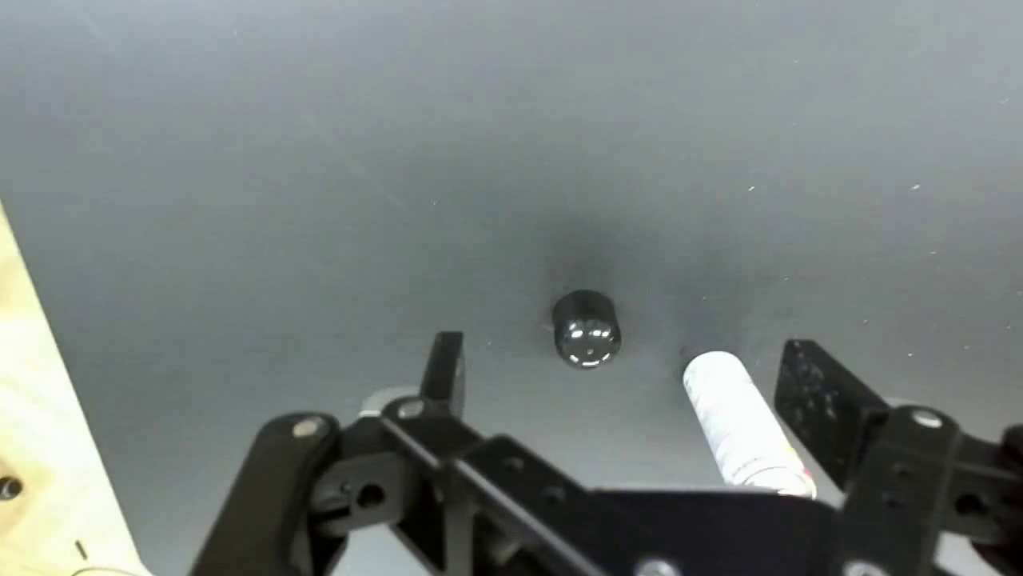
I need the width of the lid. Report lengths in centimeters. I'd estimate 5.2cm.
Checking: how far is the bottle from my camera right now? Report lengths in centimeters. I'd estimate 42.0cm.
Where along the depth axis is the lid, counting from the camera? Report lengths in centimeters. About 44.8cm.
